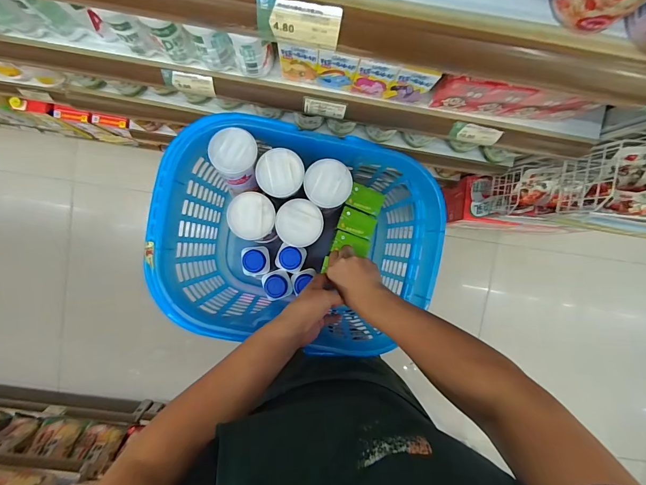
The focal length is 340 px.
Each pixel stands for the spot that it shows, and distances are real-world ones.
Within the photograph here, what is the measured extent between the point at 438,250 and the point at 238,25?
1.177ft

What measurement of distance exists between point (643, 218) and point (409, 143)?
0.395m

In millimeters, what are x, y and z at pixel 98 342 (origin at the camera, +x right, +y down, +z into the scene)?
(-988, 440, 1440)

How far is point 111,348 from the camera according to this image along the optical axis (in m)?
1.490

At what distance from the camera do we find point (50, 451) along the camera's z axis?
96.5 cm

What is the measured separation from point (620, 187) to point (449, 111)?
1.114ft

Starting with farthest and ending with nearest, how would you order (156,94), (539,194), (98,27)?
(539,194)
(156,94)
(98,27)

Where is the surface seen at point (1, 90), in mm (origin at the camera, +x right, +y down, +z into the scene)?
(-653, -305, 679)

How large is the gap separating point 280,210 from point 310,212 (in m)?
0.041

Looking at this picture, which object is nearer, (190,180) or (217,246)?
(190,180)

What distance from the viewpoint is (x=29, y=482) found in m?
0.842

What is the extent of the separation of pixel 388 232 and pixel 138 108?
0.567 meters

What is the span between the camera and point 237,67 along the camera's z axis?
18.24 inches

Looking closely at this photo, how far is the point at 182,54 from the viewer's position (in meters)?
0.447

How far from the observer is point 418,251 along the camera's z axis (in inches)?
21.51

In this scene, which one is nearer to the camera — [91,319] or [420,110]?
[420,110]

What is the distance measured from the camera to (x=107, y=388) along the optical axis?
4.815ft

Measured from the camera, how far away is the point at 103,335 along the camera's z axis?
1.457 m

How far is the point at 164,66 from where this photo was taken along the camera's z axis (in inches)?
18.23

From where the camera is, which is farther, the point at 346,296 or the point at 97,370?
the point at 97,370

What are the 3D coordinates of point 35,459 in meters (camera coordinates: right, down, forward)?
(-0.826, 0.623, 0.918)

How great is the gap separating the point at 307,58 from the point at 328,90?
0.066 meters

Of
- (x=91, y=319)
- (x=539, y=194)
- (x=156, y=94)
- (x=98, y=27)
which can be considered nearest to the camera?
(x=98, y=27)
